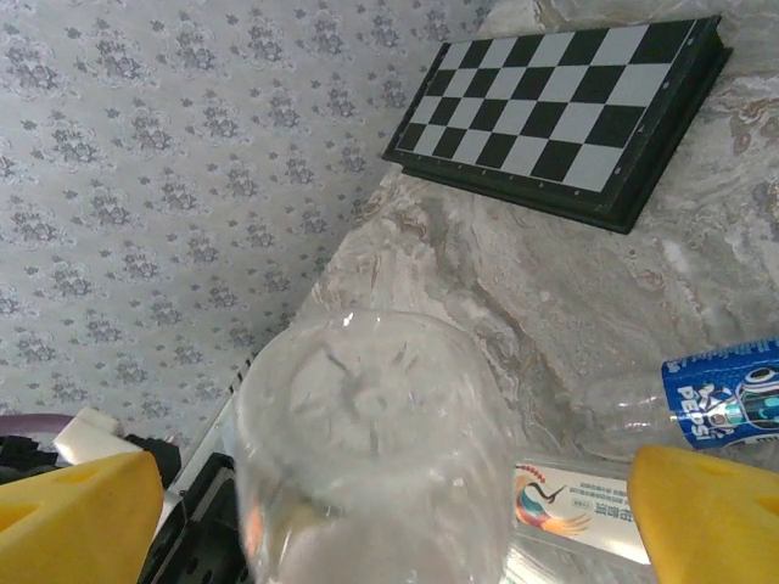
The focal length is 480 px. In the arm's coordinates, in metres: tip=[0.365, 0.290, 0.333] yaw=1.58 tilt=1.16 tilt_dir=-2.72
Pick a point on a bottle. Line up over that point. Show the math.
Bottle: at (715, 398)
Spot straight below the gripper: (746, 543)
Gap right in the image ≈ 0.022 m (measured parallel to the ground, though from here the point appears left of the landing spot)
Gap up in the image ≈ 0.072 m
Image right, in the arm's axes = (cos(yaw), sin(yaw)) = (cos(1.58), sin(1.58)) = (-0.009, 1.000)
Image up, in the arm's axes = (-sin(yaw), cos(yaw)) = (-1.000, -0.009)
Move = gap right × image right + gap up × image up = 0.022 × (-0.009, 1.000) + 0.072 × (-1.000, -0.009) = (-0.072, 0.021) m
New position = tip + move = (0.365, 0.290) + (-0.072, 0.021) = (0.293, 0.311) m
Distance to move = √((-0.072)² + 0.021²) = 0.075 m
Lined up already (within 0.02 m)? 0.075 ≥ 0.02, so no
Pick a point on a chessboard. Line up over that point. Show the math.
Chessboard: at (564, 124)
Spot straight below the gripper: (746, 543)
Gap right in the image ≈ -0.014 m
Gap up in the image ≈ 0.351 m
Image right, in the arm's axes = (cos(yaw), sin(yaw)) = (cos(1.58), sin(1.58)) = (-0.009, 1.000)
Image up, in the arm's axes = (-sin(yaw), cos(yaw)) = (-1.000, -0.009)
Move = gap right × image right + gap up × image up = -0.014 × (-0.009, 1.000) + 0.351 × (-1.000, -0.009) = (-0.351, -0.017) m
New position = tip + move = (0.365, 0.290) + (-0.351, -0.017) = (0.014, 0.273) m
Distance to move = √((-0.351)² + (-0.017)²) = 0.351 m
Lined up already (within 0.02 m)? 0.351 ≥ 0.02, so no
